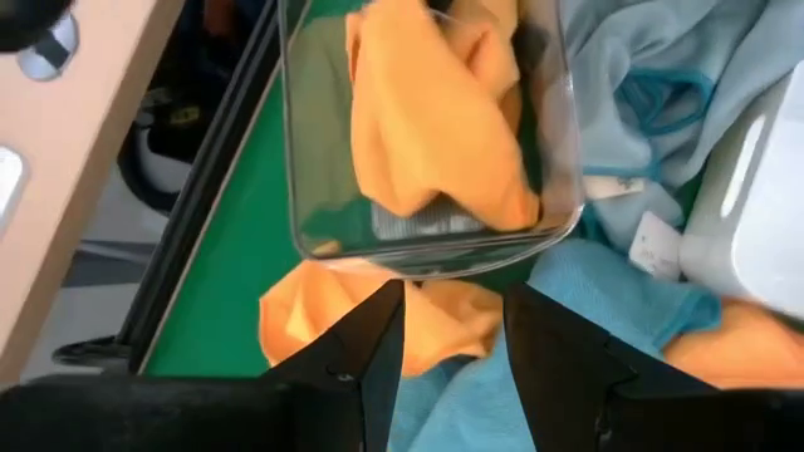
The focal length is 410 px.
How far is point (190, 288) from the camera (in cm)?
36.0
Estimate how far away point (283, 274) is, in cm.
34.0
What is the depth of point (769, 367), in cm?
22.2
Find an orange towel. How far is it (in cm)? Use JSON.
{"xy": [746, 355], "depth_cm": 22.6}
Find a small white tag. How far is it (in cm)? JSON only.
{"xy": [657, 240], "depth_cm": 25.4}
